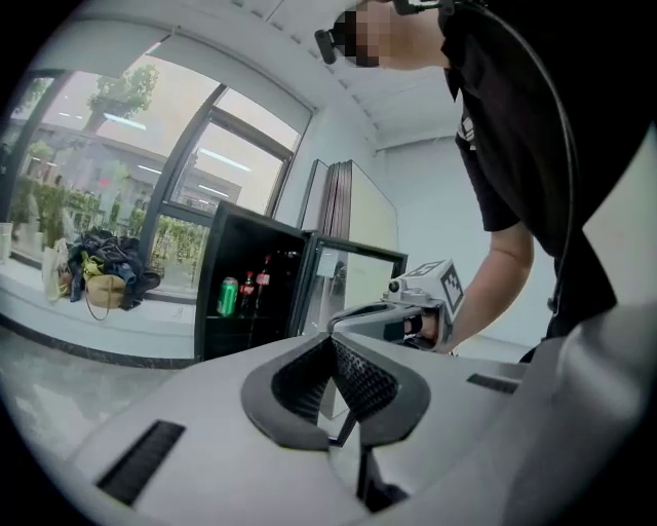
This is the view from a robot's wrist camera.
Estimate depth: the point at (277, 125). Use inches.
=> Roughly 47.9in.
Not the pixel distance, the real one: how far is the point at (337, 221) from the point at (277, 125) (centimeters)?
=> Roughly 122.9cm.
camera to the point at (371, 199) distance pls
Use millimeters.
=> Roughly 1235mm.
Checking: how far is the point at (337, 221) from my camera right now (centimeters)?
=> Roughly 102.0cm.
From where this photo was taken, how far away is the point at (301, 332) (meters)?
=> Roughly 0.606m.
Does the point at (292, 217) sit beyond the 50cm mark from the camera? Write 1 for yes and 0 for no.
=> 1
